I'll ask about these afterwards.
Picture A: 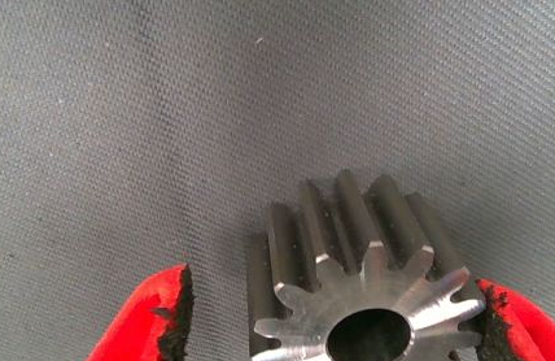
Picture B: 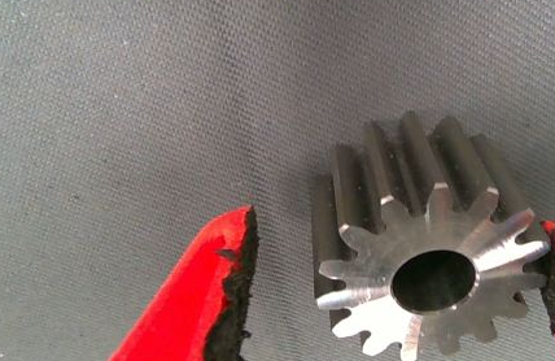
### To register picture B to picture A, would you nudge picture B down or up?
down

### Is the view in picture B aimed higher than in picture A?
no

